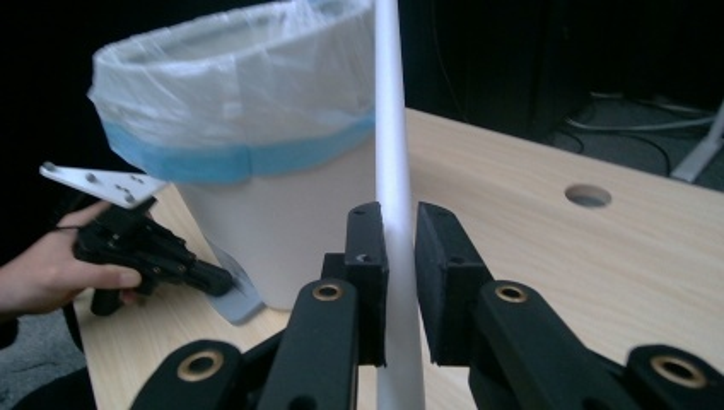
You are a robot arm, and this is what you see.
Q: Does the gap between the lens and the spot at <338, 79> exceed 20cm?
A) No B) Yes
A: B)
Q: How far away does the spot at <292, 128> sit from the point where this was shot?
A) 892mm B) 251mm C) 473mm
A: B)
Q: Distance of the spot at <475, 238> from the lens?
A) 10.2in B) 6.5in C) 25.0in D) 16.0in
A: D)
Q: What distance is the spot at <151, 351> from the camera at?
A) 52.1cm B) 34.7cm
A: B)
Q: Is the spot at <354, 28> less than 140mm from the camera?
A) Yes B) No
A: B)
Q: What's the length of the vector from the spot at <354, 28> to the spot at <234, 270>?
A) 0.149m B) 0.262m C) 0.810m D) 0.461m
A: B)
